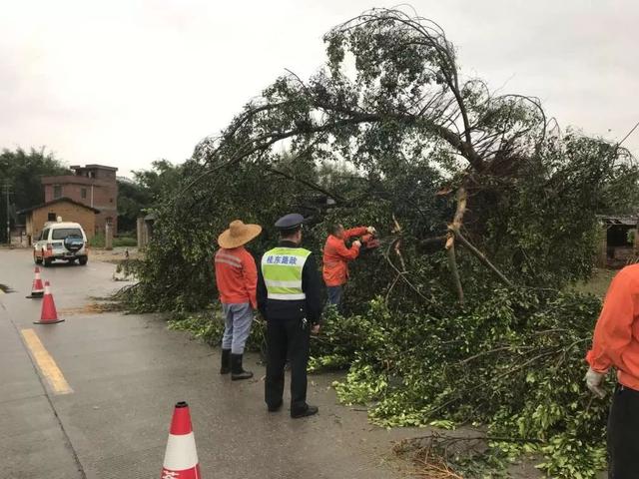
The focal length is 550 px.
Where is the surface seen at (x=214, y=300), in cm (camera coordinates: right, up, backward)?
(-183, -107, -950)

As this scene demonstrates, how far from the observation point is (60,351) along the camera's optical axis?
6.81 meters

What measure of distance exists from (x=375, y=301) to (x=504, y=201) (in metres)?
2.43

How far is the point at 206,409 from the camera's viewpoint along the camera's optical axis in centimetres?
468

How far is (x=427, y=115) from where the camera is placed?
8.12 metres

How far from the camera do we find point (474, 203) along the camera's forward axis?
754 cm

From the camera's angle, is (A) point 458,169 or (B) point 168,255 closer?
(A) point 458,169

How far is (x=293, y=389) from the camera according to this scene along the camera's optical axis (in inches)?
176

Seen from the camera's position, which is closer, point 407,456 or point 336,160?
point 407,456

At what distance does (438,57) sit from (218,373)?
5.54 meters

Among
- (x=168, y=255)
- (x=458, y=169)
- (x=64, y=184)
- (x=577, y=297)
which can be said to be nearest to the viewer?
(x=577, y=297)

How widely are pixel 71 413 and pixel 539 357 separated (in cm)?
382

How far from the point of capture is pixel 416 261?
6.69m

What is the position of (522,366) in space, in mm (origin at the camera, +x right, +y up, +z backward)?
(1533, -960, -4125)

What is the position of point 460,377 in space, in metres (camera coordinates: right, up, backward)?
(1.16, -1.14, -4.50)

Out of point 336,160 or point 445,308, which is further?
point 336,160

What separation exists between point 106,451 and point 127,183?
6916cm

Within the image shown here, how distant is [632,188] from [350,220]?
3566 millimetres

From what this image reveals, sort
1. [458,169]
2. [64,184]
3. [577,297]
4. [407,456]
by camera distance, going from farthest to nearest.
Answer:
[64,184] > [458,169] > [577,297] > [407,456]

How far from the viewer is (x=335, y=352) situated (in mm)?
5914

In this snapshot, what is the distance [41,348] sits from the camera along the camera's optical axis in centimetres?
696

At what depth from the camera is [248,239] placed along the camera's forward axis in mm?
5621

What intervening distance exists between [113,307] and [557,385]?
8485 mm
